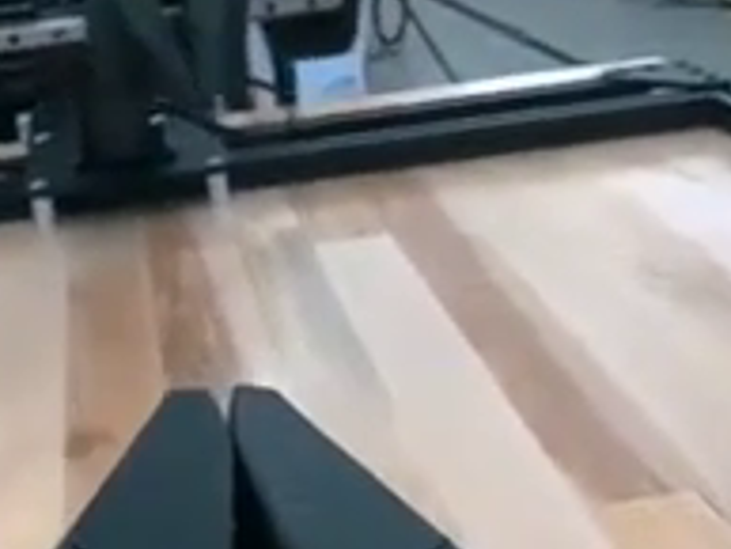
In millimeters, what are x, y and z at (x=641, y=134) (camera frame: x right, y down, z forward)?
(166, -88, 818)

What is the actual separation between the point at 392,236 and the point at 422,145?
13.3 centimetres

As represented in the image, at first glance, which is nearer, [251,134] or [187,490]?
[187,490]

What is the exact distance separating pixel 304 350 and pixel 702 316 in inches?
6.70

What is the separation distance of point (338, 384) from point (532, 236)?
18.3cm

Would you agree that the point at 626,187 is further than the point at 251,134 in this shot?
No

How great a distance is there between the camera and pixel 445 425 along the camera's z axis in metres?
0.491

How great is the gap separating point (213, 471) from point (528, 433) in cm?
40.5

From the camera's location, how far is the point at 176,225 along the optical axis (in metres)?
0.712

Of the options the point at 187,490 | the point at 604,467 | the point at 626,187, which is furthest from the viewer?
the point at 626,187

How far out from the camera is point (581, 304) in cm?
59.0

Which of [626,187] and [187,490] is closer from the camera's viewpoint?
[187,490]

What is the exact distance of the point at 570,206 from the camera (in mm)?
703

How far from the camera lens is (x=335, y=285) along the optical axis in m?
0.619

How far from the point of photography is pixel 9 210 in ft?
2.440

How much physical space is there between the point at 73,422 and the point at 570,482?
19.4 centimetres

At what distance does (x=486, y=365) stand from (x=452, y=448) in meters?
0.069

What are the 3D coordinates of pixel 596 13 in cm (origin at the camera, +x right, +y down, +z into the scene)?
(84.9, -100.4, 498.0)

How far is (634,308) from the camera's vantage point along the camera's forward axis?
22.95 inches

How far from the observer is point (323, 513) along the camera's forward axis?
8.2 cm

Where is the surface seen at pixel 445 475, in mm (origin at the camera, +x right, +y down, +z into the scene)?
(26, 72, 460)

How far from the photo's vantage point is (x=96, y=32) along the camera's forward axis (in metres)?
0.544

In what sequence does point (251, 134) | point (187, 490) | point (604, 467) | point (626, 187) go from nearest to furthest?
point (187, 490) → point (604, 467) → point (626, 187) → point (251, 134)
